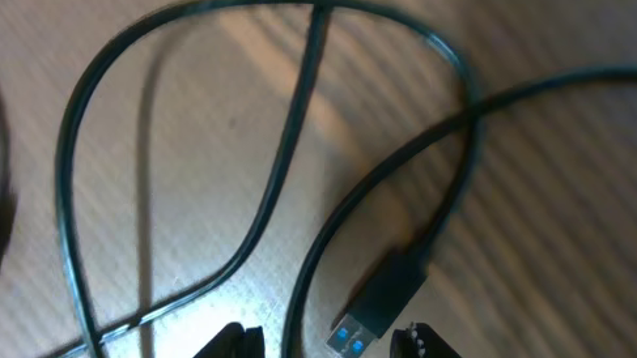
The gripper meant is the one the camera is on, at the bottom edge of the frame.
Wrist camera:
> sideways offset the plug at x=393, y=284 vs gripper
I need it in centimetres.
Right: 2.3 centimetres.
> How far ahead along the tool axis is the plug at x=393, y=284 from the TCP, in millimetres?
~44 millimetres.
